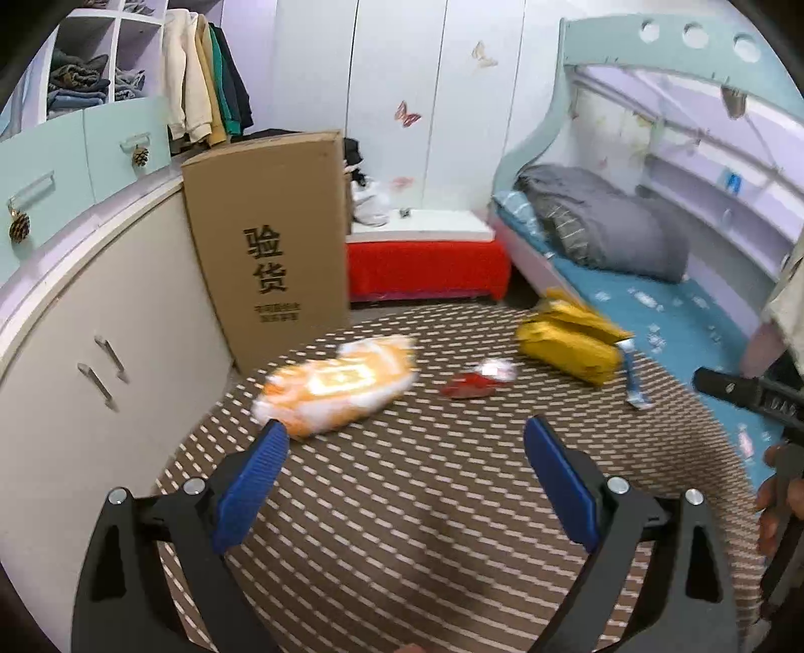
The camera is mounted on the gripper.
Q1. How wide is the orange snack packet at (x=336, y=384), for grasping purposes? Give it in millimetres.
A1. It measures about 44 mm.

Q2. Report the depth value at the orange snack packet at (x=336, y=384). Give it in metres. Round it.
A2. The camera is 0.19 m from the orange snack packet at (x=336, y=384).

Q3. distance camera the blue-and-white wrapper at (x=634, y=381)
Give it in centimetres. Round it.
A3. Looks like 24 cm.

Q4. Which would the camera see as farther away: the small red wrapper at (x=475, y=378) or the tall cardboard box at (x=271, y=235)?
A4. Probably the tall cardboard box.

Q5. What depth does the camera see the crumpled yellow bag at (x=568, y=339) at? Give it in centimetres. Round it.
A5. The crumpled yellow bag at (x=568, y=339) sits about 24 cm away.

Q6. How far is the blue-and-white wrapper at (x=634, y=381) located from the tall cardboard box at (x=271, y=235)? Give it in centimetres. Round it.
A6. Just about 86 cm.

